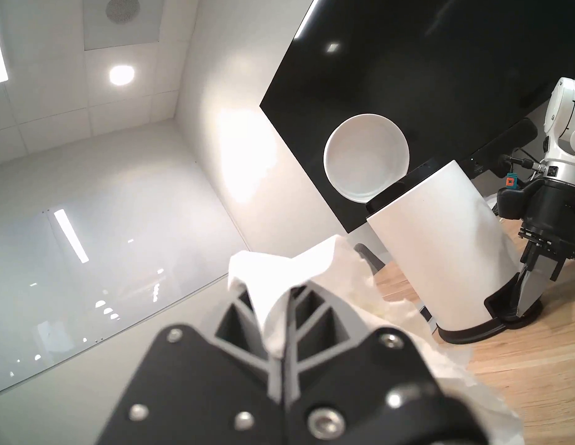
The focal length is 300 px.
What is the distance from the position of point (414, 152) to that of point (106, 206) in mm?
2544

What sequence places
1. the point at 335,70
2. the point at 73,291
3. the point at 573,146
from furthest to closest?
the point at 73,291, the point at 335,70, the point at 573,146

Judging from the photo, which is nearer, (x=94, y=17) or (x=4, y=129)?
(x=94, y=17)

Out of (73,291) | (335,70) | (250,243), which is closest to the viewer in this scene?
(335,70)

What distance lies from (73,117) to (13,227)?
1.078 meters

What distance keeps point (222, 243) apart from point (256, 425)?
9.522 feet

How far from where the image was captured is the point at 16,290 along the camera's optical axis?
2.022 meters

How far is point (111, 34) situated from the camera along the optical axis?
1901 millimetres

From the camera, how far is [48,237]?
89.11 inches

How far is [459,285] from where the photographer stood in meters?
0.400

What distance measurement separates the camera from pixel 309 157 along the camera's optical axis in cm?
165.4

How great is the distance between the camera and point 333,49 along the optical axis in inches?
49.25

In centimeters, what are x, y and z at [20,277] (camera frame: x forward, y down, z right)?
(206.7, 46.2, -208.6)

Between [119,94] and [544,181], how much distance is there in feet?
9.899

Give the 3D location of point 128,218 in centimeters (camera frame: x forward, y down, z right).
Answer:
(260.7, -1.7, -141.6)

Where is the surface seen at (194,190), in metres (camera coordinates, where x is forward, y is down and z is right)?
(2.982, -0.312, -0.928)

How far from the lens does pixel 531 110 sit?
82.0cm

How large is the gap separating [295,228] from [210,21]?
170.7cm

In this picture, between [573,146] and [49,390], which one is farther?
[49,390]

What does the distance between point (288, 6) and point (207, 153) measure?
1.675 meters

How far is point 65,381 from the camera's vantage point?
1.954 m

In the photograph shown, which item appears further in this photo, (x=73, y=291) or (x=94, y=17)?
(x=73, y=291)

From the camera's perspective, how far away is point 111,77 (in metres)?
2.264
